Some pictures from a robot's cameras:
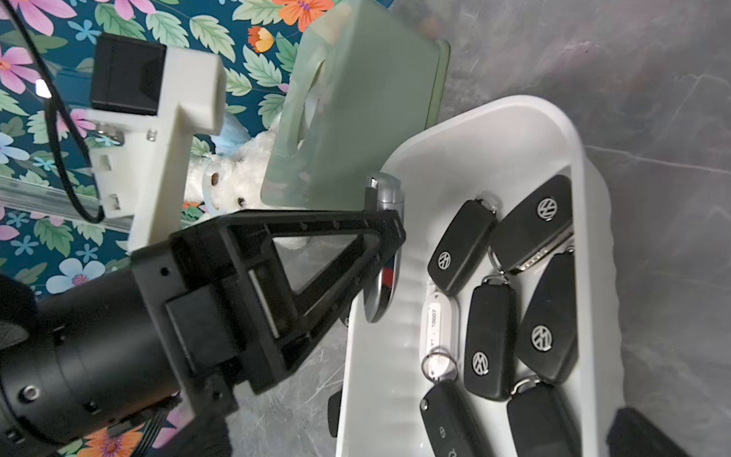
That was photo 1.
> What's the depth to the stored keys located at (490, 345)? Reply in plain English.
The camera's distance to the stored keys located at (490, 345) comes out to 233 millimeters.
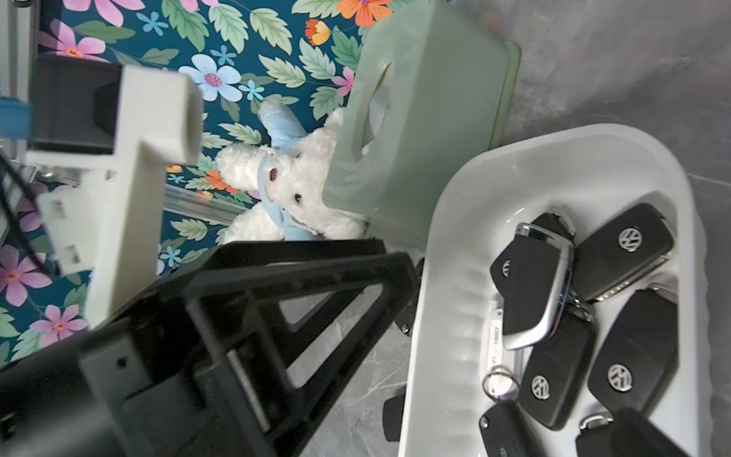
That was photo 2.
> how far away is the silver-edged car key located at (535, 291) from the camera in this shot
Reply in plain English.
The range from the camera to the silver-edged car key located at (535, 291) is 237 millimeters.
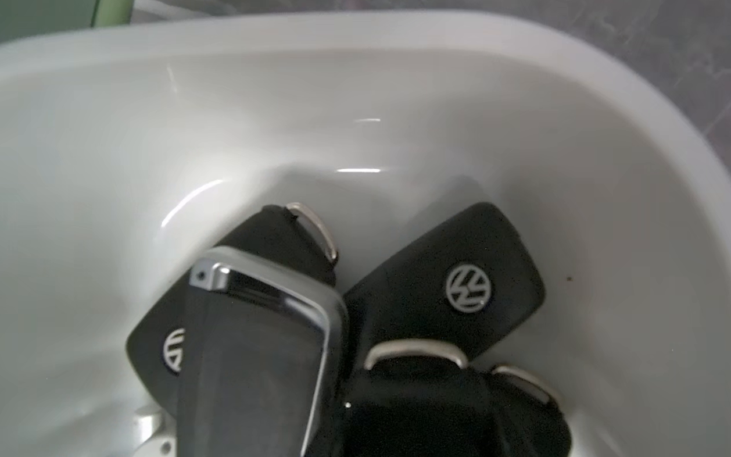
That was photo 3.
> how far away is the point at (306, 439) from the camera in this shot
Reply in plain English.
In this image, the depth of the point at (306, 439) is roughly 101 millimeters.
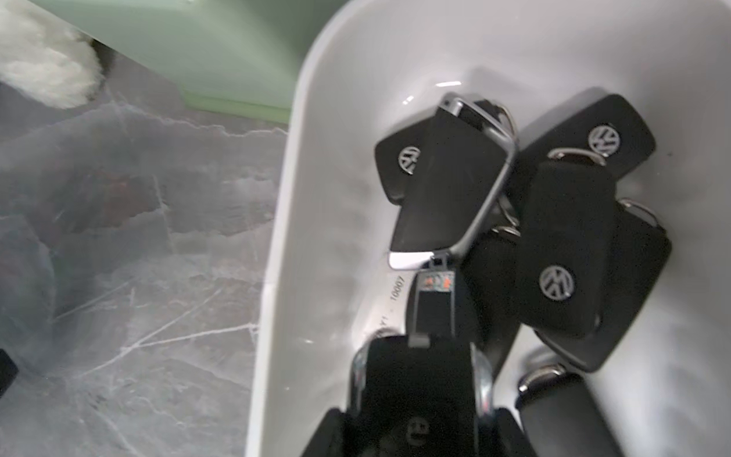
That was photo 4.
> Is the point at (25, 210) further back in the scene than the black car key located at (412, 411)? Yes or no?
Yes
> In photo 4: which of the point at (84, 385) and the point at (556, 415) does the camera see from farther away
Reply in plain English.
Ranking the point at (84, 385) and the point at (556, 415) by depth, the farther comes out as the point at (84, 385).
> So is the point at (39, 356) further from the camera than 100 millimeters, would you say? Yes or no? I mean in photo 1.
Yes
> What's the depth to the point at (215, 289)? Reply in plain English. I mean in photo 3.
The camera is separated from the point at (215, 289) by 103 millimeters.
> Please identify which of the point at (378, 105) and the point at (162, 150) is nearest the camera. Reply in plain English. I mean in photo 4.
Measured from the camera, the closer of the point at (378, 105) and the point at (162, 150) is the point at (378, 105).
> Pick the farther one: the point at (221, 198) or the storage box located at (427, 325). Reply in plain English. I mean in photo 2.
Of the two, the point at (221, 198) and the storage box located at (427, 325), the farther is the point at (221, 198).
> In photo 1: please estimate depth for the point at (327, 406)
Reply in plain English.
The photo places the point at (327, 406) at a depth of 382 millimeters.
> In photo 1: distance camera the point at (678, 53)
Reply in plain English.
The depth of the point at (678, 53) is 194 millimeters.
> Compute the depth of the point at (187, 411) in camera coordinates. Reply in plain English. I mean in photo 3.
Seen from the camera, the point at (187, 411) lies at a depth of 108 millimeters.
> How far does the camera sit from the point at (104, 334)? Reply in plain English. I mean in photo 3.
The estimated depth of the point at (104, 334) from the camera is 127 millimeters.
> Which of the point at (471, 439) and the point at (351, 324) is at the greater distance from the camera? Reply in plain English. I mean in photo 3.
Comparing how far the point at (471, 439) and the point at (351, 324) are from the camera, the farther is the point at (351, 324).
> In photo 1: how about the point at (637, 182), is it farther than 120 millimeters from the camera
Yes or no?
Yes
